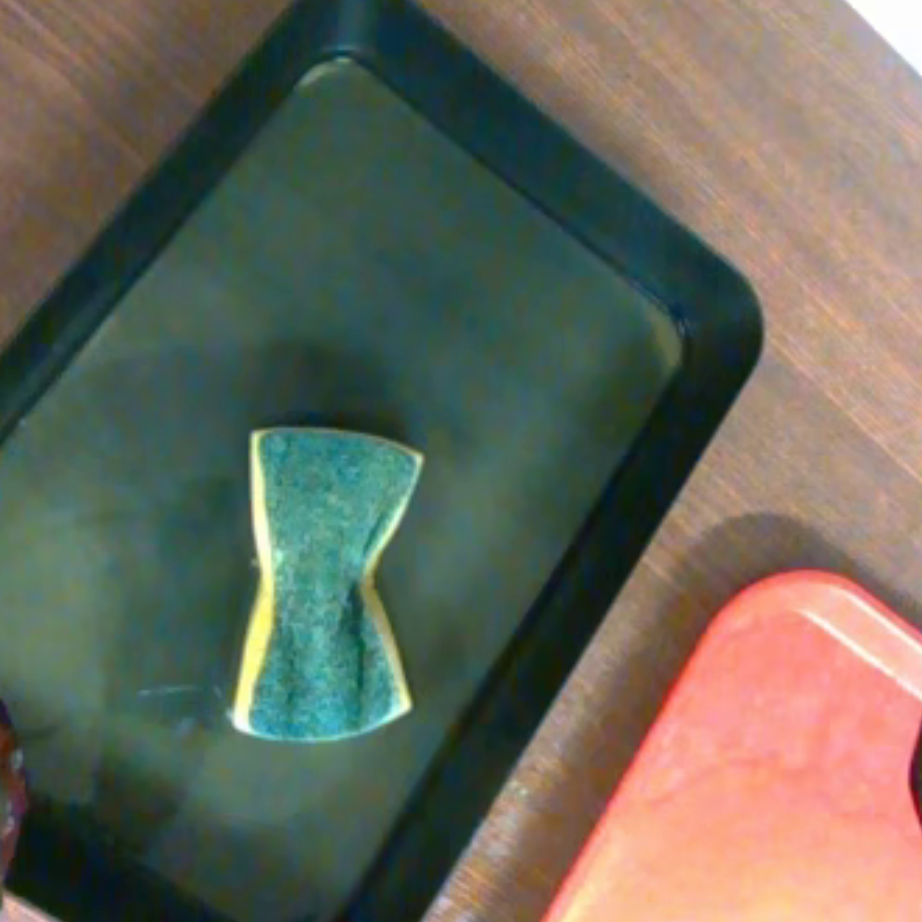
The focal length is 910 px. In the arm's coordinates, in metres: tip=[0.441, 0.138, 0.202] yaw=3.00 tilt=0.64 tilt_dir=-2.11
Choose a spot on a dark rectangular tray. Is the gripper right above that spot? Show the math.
Dark rectangular tray: at (381, 266)
Going straight down, the gripper lands at: (300, 610)
Offset right in the picture ≈ 0.026 m
Offset up in the picture ≈ 0.116 m
Picture right, in the arm's axes = (cos(yaw), sin(yaw)) = (cos(3.00), sin(3.00)) = (-0.990, 0.141)
Picture up, in the arm's axes = (-sin(yaw), cos(yaw)) = (-0.141, -0.990)
Move = offset right × picture right + offset up × picture up = 0.026 × (-0.990, 0.141) + 0.116 × (-0.141, -0.990) = (-0.042, -0.111) m
Goal = tip + move = (0.441, 0.138) + (-0.042, -0.111) = (0.399, 0.027) m
Length of the move = √((-0.042)² + (-0.111)²) = 0.119 m
Lined up (within 0.02 m)? 0.119 ≥ 0.02, so no
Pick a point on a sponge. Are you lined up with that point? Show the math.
Sponge: at (333, 479)
Going straight down, the gripper lands at: (300, 610)
Offset right in the picture ≈ 0.008 m
Offset up in the picture ≈ 0.039 m
Picture right, in the arm's axes = (cos(yaw), sin(yaw)) = (cos(3.00), sin(3.00)) = (-0.990, 0.141)
Picture up, in the arm's axes = (-sin(yaw), cos(yaw)) = (-0.141, -0.990)
Move = offset right × picture right + offset up × picture up = 0.008 × (-0.990, 0.141) + 0.039 × (-0.141, -0.990) = (-0.013, -0.037) m
Goal = tip + move = (0.441, 0.138) + (-0.013, -0.037) = (0.428, 0.101) m
Length of the move = √((-0.013)² + (-0.037)²) = 0.039 m
Lined up (within 0.02 m)? 0.039 ≥ 0.02, so no
